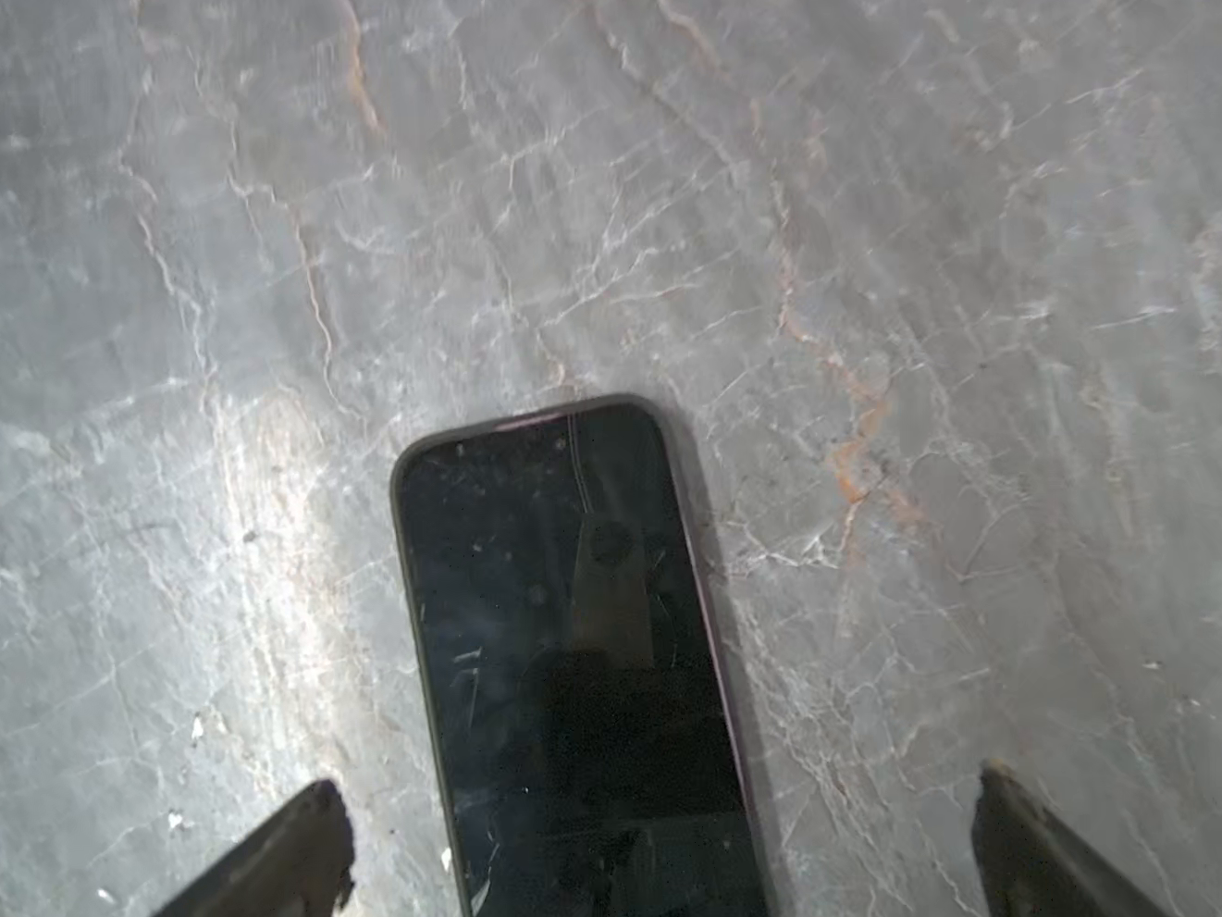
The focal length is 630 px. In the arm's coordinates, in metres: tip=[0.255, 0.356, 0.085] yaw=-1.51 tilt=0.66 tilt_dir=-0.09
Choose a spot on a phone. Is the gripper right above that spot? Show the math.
Phone: at (611, 878)
Spot straight below the gripper: (619, 722)
Offset right in the picture ≈ -0.002 m
Offset up in the picture ≈ -0.035 m
Picture right, in the arm's axes = (cos(yaw), sin(yaw)) = (cos(-1.51), sin(-1.51)) = (0.061, -0.998)
Picture up, in the arm's axes = (-sin(yaw), cos(yaw)) = (0.998, 0.061)
Move = offset right × picture right + offset up × picture up = -0.002 × (0.061, -0.998) + (-0.035) × (0.998, 0.061) = (-0.035, 0.000) m
New position = tip + move = (0.255, 0.356) + (-0.035, 0.000) = (0.220, 0.356) m
Distance to move = √((-0.035)² + 0.000²) = 0.035 m
Lined up (within 0.02 m)? 0.035 ≥ 0.02, so no
